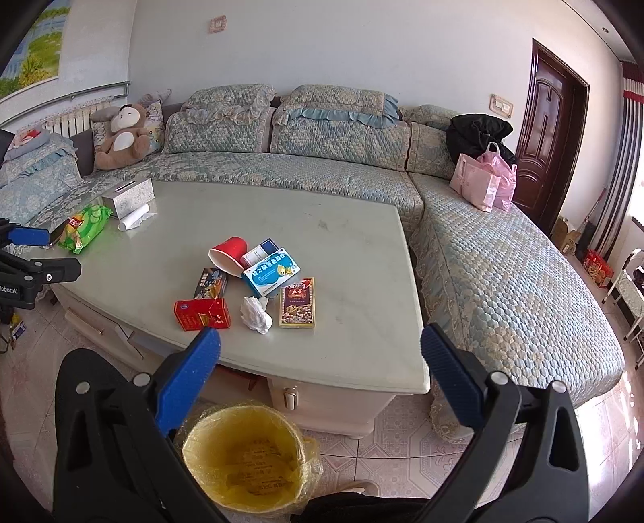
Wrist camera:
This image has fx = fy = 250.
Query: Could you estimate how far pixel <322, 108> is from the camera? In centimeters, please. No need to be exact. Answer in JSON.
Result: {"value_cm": 145}
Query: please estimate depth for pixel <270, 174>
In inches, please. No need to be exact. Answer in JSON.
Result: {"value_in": 46}
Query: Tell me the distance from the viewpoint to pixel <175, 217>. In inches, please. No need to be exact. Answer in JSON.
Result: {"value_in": 27}
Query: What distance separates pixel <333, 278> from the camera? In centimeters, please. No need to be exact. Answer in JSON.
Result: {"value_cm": 52}
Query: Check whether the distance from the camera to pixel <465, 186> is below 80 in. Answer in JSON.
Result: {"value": true}
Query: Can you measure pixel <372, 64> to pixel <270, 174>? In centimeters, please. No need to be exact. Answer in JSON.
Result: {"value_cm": 125}
